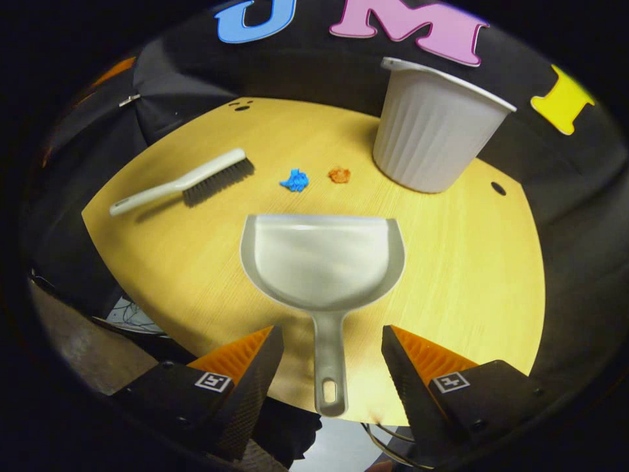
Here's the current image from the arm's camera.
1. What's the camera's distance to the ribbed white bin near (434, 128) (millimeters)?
Estimated at 226 millimeters.
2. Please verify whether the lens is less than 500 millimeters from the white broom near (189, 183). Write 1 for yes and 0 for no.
1
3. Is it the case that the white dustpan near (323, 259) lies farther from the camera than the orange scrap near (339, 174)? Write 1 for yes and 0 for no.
0
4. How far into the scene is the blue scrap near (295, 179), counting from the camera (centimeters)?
Depth: 34.1 centimeters.
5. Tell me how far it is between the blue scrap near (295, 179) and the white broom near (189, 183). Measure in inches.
Just about 7.0 inches.
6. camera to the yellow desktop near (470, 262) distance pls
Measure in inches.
Approximately 10.7 inches.
